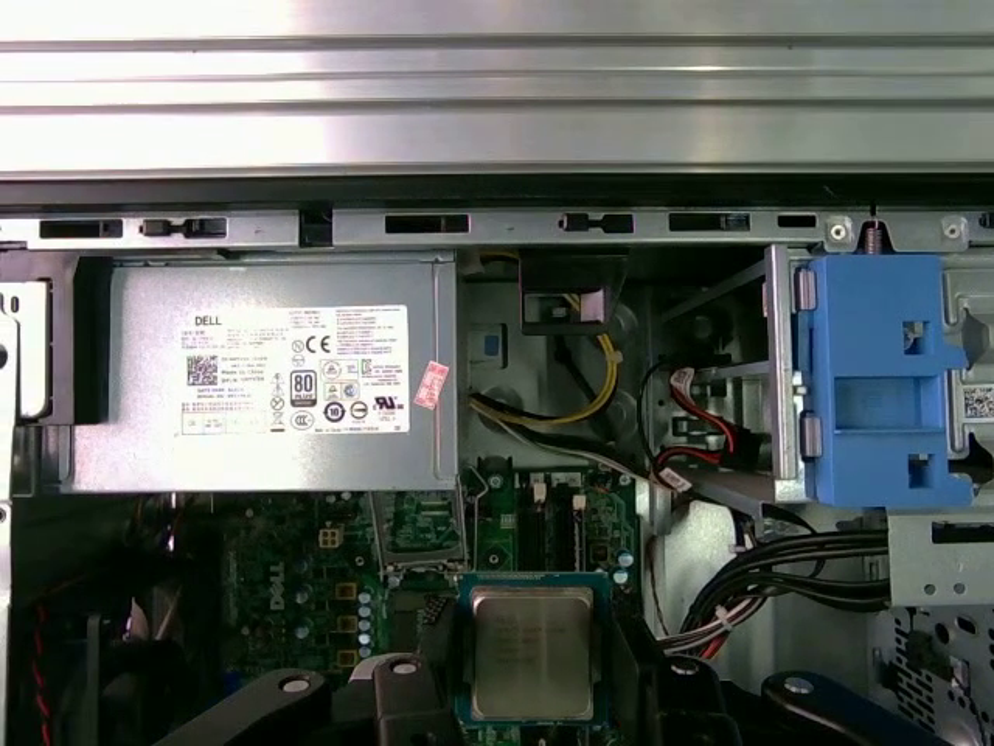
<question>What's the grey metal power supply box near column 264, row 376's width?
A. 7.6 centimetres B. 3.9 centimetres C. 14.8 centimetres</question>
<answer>A</answer>
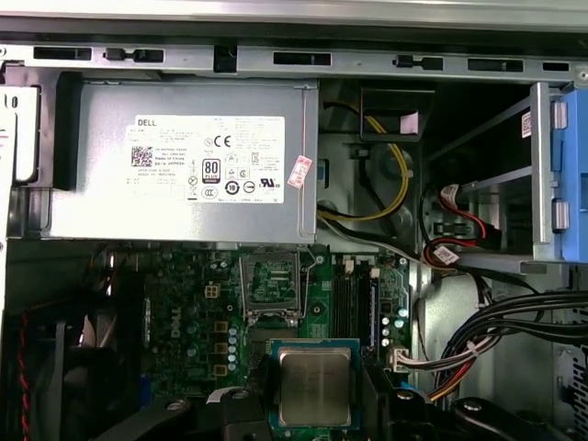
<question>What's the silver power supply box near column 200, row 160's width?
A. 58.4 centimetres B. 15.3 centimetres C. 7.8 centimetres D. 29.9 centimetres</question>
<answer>C</answer>
